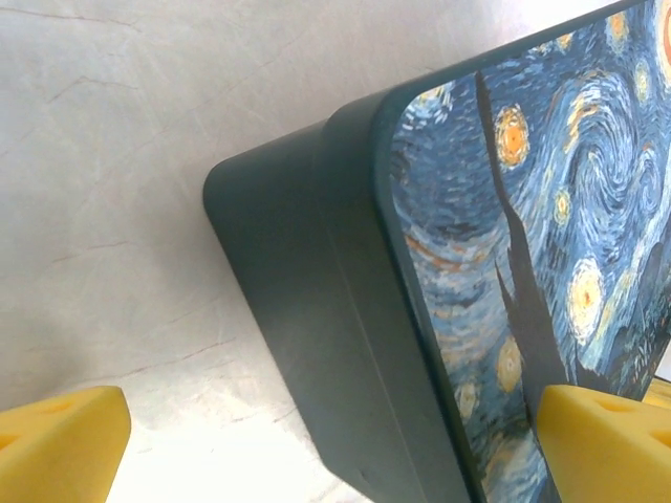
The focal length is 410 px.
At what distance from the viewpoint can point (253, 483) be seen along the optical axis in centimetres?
13.3

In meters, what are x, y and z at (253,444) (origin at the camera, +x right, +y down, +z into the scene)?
(-0.025, 0.062, 0.132)

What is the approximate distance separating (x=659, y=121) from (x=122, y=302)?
7.29 inches

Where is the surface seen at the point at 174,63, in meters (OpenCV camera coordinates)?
(-0.043, -0.053, 0.114)

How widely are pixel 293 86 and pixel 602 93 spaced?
0.092 metres

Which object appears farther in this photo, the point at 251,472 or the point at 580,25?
the point at 251,472

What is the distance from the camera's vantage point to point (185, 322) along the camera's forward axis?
4.64 inches

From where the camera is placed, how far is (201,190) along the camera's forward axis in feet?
0.394

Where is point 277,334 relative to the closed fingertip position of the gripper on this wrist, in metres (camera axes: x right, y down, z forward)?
(-0.016, -0.011, 0.030)

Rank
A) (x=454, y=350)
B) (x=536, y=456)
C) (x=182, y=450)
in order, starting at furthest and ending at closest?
(x=182, y=450)
(x=536, y=456)
(x=454, y=350)

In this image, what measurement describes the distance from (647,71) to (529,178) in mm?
85

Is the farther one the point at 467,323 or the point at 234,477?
the point at 234,477

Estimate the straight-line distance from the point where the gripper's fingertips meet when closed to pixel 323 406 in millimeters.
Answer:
30

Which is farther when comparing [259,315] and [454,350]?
[259,315]

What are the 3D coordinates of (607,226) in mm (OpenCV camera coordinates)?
(81, -8, 119)

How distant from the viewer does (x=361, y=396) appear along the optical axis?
9.8 cm

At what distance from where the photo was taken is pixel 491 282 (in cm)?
8.2

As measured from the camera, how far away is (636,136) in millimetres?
130

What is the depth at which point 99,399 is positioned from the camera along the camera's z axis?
8.3 cm

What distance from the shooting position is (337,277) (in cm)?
8.1

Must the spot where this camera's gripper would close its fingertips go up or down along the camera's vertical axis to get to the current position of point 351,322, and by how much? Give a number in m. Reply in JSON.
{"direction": "up", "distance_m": 0.021}

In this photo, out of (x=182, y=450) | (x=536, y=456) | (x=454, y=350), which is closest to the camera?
(x=454, y=350)

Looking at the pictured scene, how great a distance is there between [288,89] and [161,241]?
0.065m

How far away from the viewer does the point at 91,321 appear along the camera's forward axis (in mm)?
103

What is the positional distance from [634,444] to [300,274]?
0.067m

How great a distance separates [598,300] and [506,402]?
0.169 feet

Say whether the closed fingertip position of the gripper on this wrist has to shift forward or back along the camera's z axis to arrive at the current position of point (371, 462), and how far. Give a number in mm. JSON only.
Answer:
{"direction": "forward", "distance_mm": 20}
